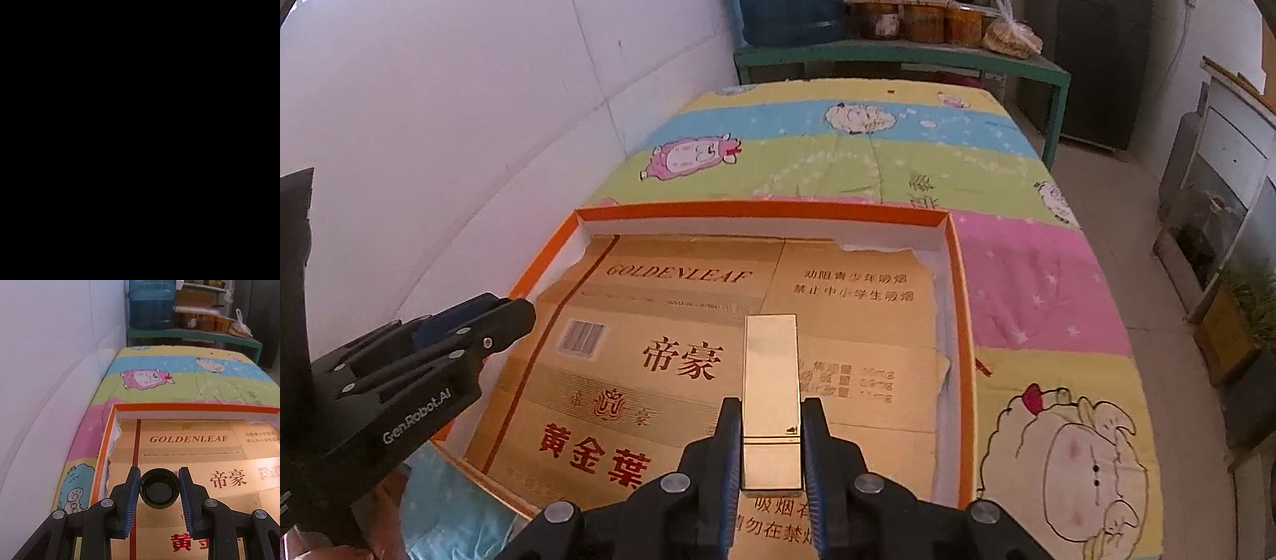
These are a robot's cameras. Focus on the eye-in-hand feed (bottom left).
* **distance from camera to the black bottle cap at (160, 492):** 4.5 inches.
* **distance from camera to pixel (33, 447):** 6.1 inches.
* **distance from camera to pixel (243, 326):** 28.5 inches.
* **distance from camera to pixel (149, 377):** 14.9 inches.
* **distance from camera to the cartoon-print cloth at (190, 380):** 14.2 inches.
